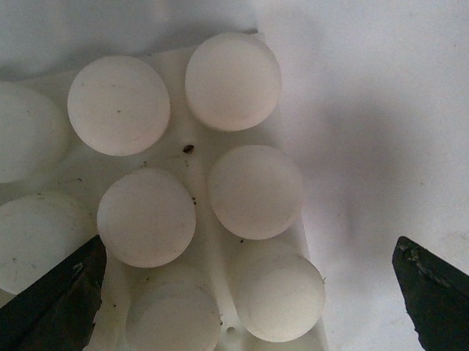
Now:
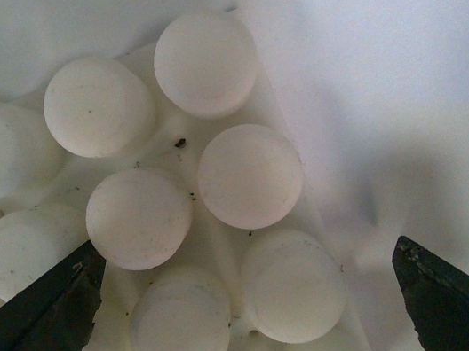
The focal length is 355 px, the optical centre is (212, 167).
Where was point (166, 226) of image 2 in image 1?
moved
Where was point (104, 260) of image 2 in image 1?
on the gripper
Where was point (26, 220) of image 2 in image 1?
moved
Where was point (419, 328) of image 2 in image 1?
on the gripper
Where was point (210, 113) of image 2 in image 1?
moved
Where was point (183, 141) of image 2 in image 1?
moved
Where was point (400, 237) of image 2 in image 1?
on the gripper
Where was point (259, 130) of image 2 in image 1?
moved
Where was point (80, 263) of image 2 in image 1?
on the gripper
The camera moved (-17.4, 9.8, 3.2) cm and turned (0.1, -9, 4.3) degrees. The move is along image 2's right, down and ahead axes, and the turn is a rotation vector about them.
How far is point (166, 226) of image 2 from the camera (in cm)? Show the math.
Match in image 1: it moved, so can't triangulate
Estimated depth ≈ 8.5 cm
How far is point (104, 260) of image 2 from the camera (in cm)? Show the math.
Match in image 1: it moves with the camera, so can't triangulate
Estimated depth ≈ 10.0 cm
